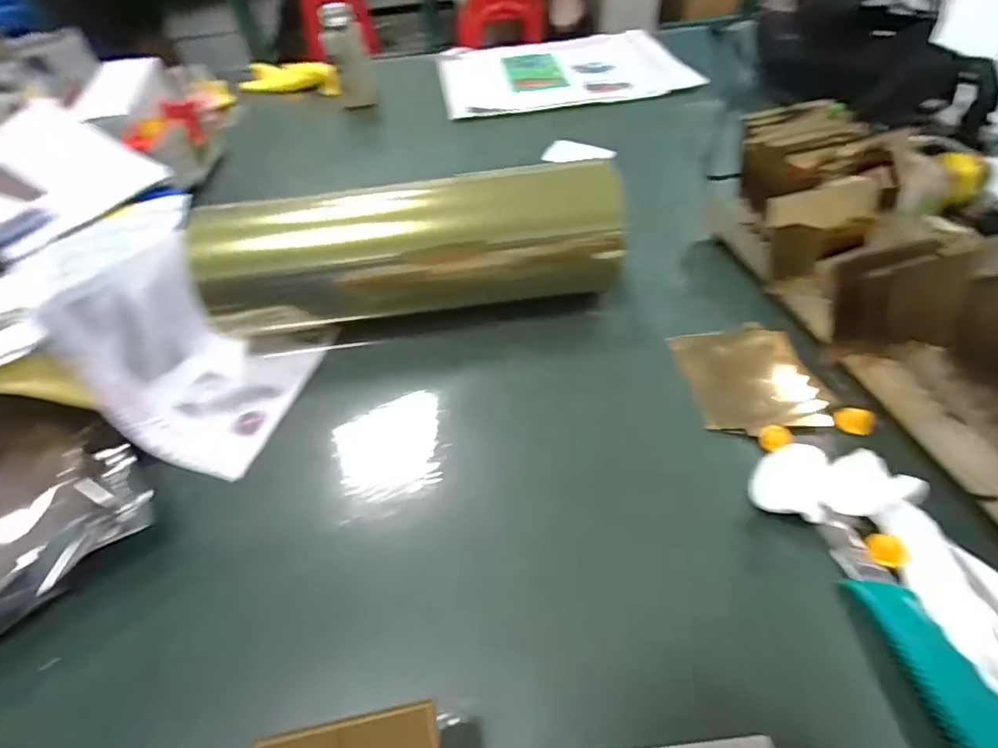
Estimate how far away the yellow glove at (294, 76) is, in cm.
81.2
